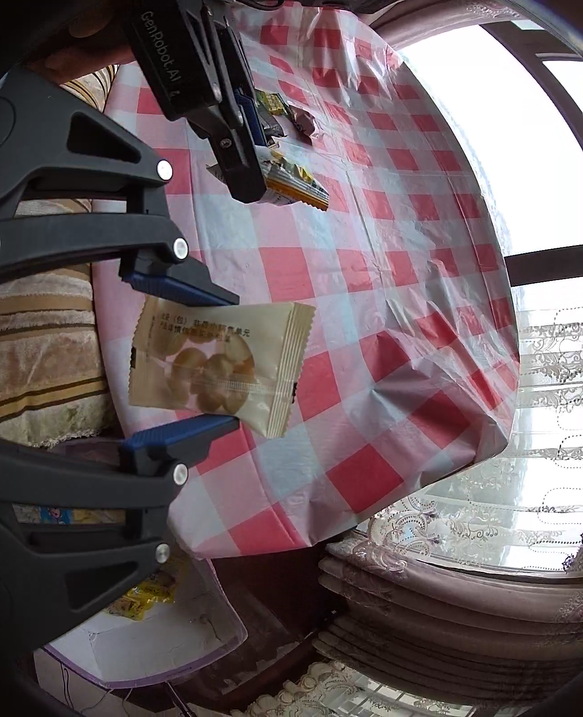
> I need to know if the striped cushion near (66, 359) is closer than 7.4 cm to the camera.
No
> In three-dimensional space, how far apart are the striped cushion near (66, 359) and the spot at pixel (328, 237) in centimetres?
28.6 cm
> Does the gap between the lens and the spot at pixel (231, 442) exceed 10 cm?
Yes
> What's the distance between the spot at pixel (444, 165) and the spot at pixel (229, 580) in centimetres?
144.1 cm
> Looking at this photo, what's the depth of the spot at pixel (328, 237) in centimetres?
29.9 cm
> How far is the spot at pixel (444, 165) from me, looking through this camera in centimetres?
40.1 cm
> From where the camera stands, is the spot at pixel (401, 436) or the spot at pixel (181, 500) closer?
The spot at pixel (181, 500)
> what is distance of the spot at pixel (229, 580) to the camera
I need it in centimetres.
80.2 cm
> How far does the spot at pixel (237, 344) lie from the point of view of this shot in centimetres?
11.1 cm
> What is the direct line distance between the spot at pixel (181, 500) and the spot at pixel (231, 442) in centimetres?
6.2 cm
